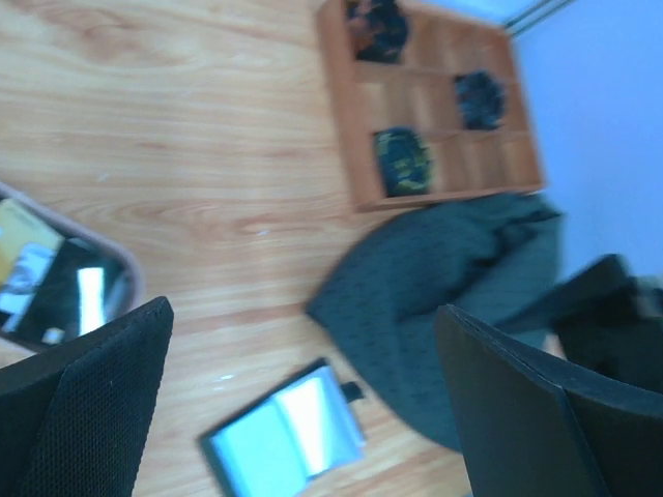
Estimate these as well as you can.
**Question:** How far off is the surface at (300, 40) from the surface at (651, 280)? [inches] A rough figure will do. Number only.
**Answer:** 18

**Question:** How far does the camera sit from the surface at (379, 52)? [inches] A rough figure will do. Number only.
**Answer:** 21

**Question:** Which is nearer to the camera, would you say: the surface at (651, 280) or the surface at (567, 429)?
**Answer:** surface at (567, 429)

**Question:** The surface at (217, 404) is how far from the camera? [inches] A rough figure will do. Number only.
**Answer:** 17

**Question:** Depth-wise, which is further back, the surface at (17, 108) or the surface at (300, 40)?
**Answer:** surface at (300, 40)

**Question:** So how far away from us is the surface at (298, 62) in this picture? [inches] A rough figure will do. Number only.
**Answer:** 21

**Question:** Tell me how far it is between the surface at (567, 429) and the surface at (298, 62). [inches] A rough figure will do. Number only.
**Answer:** 21

